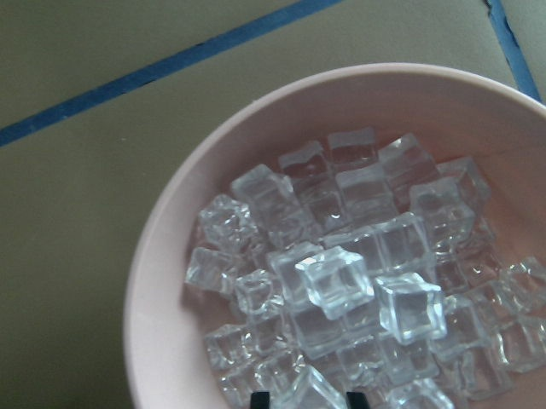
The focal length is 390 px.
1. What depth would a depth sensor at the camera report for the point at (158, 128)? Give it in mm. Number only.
243
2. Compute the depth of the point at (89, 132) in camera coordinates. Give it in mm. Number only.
244
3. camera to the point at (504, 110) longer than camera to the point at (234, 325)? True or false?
false
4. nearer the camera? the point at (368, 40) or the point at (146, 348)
point at (146, 348)
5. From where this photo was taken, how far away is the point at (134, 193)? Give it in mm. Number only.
244
